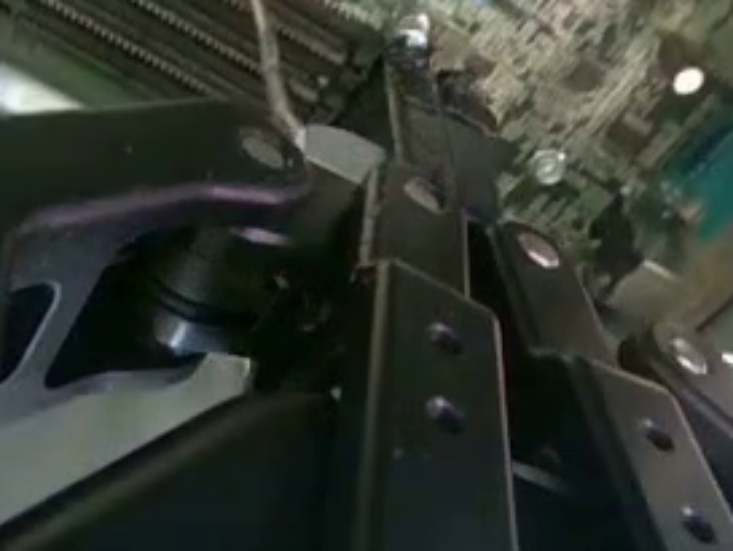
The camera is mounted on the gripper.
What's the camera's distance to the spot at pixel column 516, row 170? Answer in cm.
22.4
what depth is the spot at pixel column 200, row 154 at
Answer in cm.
10.3
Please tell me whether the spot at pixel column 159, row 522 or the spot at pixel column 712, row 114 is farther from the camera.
spot at pixel column 712, row 114
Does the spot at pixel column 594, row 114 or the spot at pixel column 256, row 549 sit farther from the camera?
spot at pixel column 594, row 114
